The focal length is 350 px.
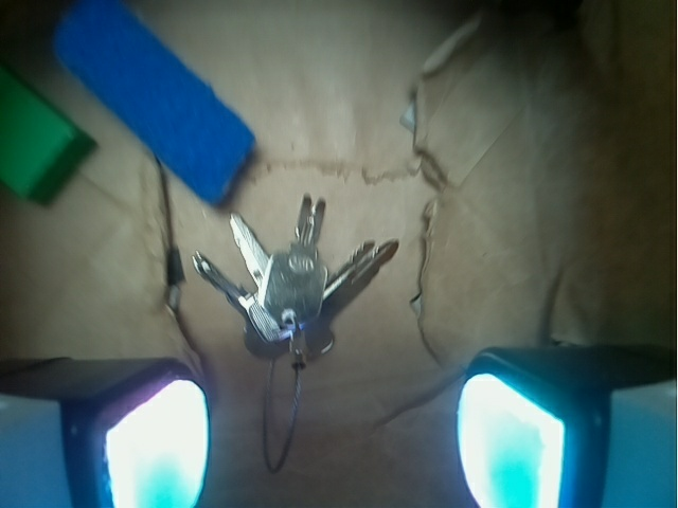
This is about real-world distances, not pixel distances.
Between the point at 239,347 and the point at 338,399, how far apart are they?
0.045m

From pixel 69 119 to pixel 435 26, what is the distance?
14.8cm

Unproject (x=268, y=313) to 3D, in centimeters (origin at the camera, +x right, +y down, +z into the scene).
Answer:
(-2.0, 2.0, 12.9)

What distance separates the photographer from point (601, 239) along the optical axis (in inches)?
5.24

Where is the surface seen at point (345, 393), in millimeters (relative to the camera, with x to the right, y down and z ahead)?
(10, 55, 141)

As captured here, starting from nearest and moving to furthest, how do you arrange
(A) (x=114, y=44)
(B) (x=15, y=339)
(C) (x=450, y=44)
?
1. (A) (x=114, y=44)
2. (B) (x=15, y=339)
3. (C) (x=450, y=44)

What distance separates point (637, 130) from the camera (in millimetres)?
112

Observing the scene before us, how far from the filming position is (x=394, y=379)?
0.145 metres

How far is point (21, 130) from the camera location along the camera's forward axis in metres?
0.105

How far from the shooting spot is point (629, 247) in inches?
4.81

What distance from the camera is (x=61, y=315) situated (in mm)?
120

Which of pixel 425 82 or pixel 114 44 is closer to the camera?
pixel 114 44

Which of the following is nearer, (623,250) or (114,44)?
(114,44)

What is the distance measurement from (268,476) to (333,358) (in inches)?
2.10

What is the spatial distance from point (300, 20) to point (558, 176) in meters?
0.125

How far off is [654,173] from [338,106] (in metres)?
0.116

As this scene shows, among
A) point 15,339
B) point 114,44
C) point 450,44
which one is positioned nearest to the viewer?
point 114,44

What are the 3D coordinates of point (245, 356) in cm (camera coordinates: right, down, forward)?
(-3.0, 3.7, 13.4)

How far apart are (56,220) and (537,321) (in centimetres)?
19.8

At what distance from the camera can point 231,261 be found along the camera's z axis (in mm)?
132

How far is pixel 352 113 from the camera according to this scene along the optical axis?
138 mm

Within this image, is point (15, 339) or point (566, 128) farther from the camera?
point (566, 128)

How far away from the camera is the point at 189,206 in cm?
12.8
